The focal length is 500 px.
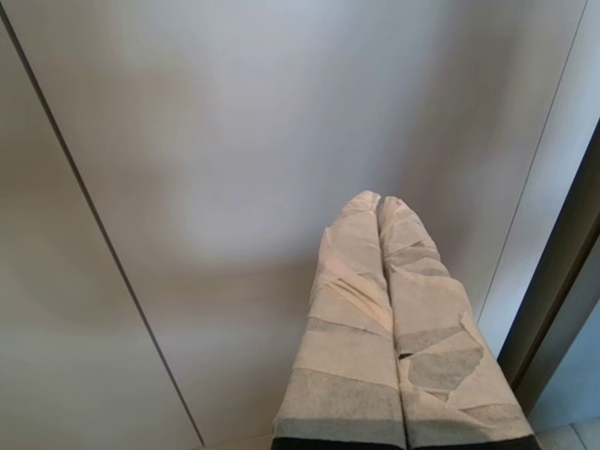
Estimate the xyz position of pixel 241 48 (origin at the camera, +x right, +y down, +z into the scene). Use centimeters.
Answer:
(-4.4, -13.2, 38.4)

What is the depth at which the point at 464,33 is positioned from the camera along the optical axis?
1.357ft

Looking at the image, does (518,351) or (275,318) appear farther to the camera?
(518,351)

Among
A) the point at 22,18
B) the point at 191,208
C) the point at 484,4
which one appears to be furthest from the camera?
the point at 191,208

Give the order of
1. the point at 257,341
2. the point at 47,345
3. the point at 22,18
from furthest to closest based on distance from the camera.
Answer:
1. the point at 257,341
2. the point at 47,345
3. the point at 22,18

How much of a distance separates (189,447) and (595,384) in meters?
0.704

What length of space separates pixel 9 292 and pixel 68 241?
3.50 inches

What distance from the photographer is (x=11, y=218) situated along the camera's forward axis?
1.438 ft

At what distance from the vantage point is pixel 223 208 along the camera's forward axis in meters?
0.486

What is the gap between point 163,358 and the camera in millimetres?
635

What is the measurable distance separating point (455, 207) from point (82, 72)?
0.389 m

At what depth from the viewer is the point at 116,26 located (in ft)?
1.160

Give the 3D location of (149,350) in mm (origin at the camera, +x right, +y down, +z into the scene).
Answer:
(-182, 151, 614)

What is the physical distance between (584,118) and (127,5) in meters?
0.445

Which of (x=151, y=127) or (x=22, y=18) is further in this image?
(x=151, y=127)

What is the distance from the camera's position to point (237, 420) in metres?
0.810

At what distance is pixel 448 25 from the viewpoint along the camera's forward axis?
0.405 metres

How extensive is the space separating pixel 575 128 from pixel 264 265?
1.190 ft

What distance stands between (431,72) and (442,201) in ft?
0.537

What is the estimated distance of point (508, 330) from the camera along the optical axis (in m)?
0.803

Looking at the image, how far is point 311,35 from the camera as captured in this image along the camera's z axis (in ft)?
1.272

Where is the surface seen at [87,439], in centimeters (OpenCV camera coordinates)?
(-30.9, 31.2, 73.7)
